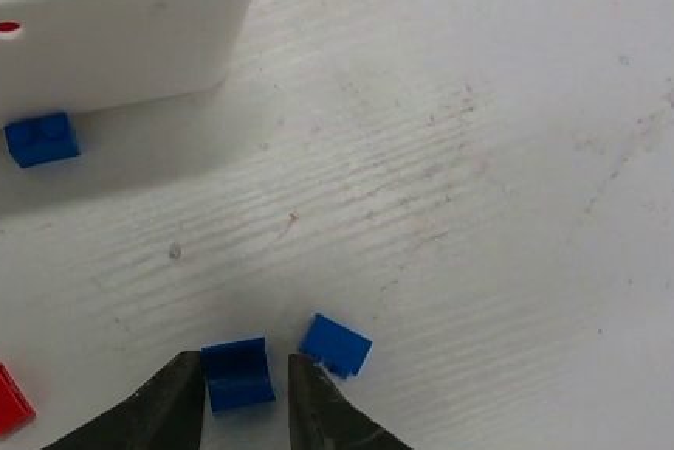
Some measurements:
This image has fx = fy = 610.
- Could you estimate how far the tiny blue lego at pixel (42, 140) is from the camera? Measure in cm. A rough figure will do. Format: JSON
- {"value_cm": 15}
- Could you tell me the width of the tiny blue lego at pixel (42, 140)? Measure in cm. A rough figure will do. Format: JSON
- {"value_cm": 1}
